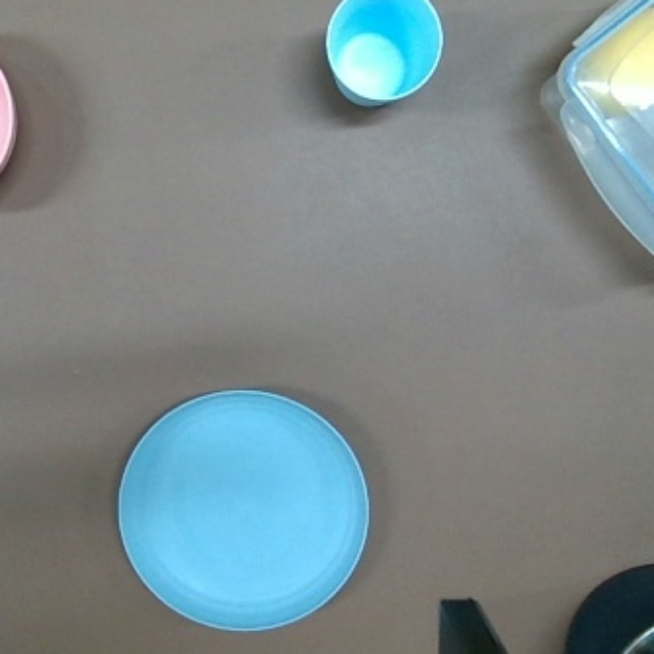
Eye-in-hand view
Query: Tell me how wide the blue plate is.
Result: 201 mm
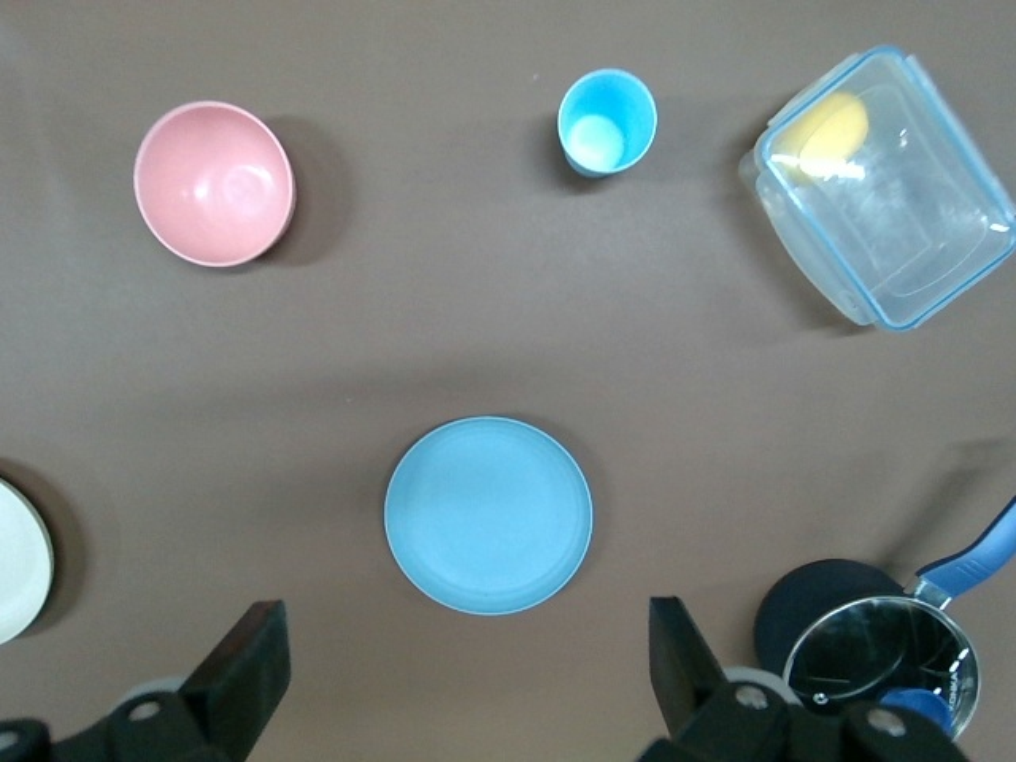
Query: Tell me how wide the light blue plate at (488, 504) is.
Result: 201 mm
